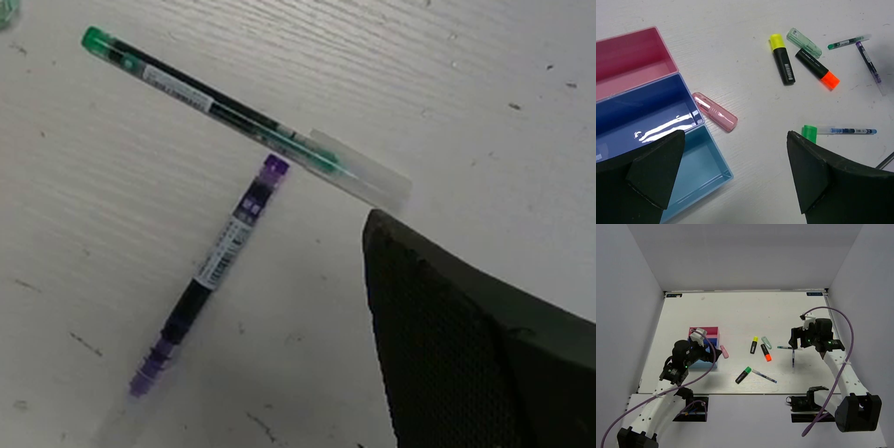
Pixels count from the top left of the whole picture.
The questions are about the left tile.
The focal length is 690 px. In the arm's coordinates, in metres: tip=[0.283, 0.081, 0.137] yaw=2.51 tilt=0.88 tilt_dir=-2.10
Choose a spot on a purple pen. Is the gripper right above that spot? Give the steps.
Purple pen: at (210, 286)
Spot straight below the gripper: (224, 186)
Offset right in the image ≈ -0.005 m
Offset up in the image ≈ -0.039 m
Image right, in the arm's axes = (cos(yaw), sin(yaw)) = (cos(2.51), sin(2.51)) = (-0.807, 0.590)
Image up, in the arm's axes = (-sin(yaw), cos(yaw)) = (-0.590, -0.807)
Move = offset right × image right + offset up × image up = -0.005 × (-0.807, 0.590) + (-0.039) × (-0.590, -0.807) = (0.027, 0.029) m
Target = tip + move = (0.283, 0.081) + (0.027, 0.029) = (0.310, 0.110) m
Length of the move = √(0.027² + 0.029²) = 0.040 m
Lined up (within 0.02 m)? 0.040 ≥ 0.02, so no
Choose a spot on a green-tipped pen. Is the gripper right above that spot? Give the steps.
Green-tipped pen: at (245, 117)
Spot straight below the gripper: (224, 186)
Offset right in the image ≈ 0.008 m
Offset up in the image ≈ 0.028 m
Image right, in the arm's axes = (cos(yaw), sin(yaw)) = (cos(2.51), sin(2.51)) = (-0.807, 0.590)
Image up, in the arm's axes = (-sin(yaw), cos(yaw)) = (-0.590, -0.807)
Move = offset right × image right + offset up × image up = 0.008 × (-0.807, 0.590) + 0.028 × (-0.590, -0.807) = (-0.023, -0.018) m
Target = tip + move = (0.283, 0.081) + (-0.023, -0.018) = (0.260, 0.063) m
Length of the move = √((-0.023)² + (-0.018)²) = 0.029 m
Lined up (within 0.02 m)? 0.029 ≥ 0.02, so no
